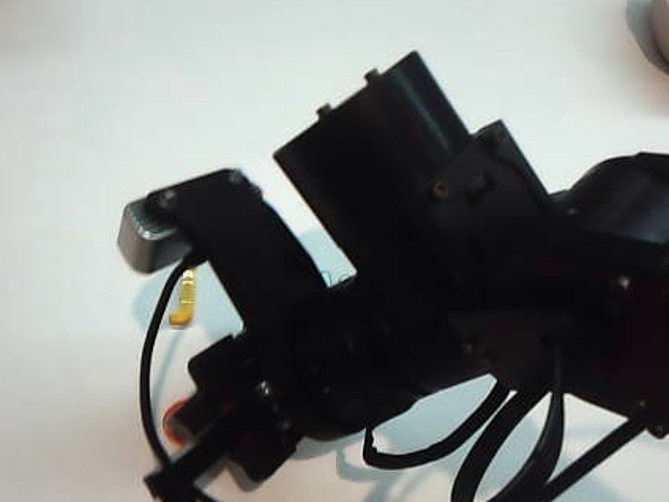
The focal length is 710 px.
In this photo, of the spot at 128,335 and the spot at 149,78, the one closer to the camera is the spot at 128,335.
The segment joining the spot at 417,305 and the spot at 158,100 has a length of 30.0 centimetres.
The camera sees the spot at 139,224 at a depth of 29.5 centimetres.
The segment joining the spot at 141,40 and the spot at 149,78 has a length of 3.3 centimetres.
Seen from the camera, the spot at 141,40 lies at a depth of 49.9 centimetres.
